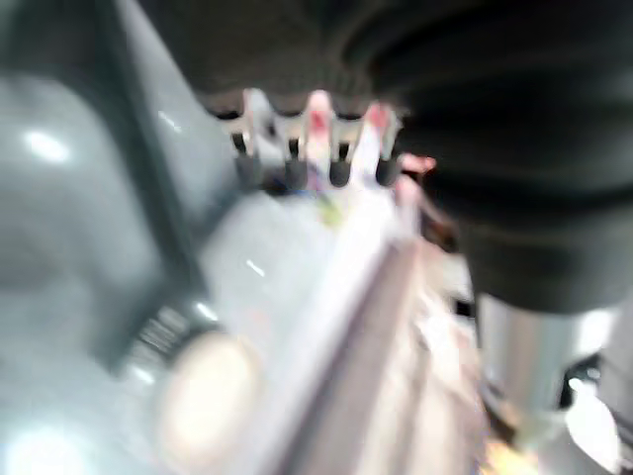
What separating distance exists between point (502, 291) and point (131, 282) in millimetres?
395

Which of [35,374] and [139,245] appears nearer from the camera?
[35,374]

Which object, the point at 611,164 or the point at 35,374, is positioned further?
the point at 35,374

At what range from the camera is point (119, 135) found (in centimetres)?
34.2

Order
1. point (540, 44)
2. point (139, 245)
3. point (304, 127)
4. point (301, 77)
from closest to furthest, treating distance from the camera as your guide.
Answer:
point (540, 44), point (301, 77), point (304, 127), point (139, 245)

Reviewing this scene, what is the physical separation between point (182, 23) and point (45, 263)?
34.0 cm

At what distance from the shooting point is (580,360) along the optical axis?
0.068m

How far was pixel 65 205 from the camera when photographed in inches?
12.00

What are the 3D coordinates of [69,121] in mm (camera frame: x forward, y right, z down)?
(305, -249, -133)

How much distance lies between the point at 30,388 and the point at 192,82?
1.186 ft

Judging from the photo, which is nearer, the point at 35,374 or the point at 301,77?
the point at 301,77

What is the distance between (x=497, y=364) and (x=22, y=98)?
1.330 ft

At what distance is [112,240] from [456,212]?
382mm

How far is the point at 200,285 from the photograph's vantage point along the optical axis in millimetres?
442

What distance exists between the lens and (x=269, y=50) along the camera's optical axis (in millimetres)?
62

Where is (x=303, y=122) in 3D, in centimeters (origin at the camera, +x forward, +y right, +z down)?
(12.2, -0.8, -5.3)

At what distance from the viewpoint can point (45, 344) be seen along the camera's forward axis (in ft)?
0.975

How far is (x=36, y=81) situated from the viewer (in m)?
0.280

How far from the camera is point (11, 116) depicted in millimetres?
268

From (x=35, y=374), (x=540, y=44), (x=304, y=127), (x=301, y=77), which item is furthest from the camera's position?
(x=35, y=374)

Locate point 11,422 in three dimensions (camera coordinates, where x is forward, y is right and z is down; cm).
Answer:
(27.7, -28.2, 15.1)

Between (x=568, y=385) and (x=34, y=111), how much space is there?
0.417 meters

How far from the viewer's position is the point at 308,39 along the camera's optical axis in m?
0.055
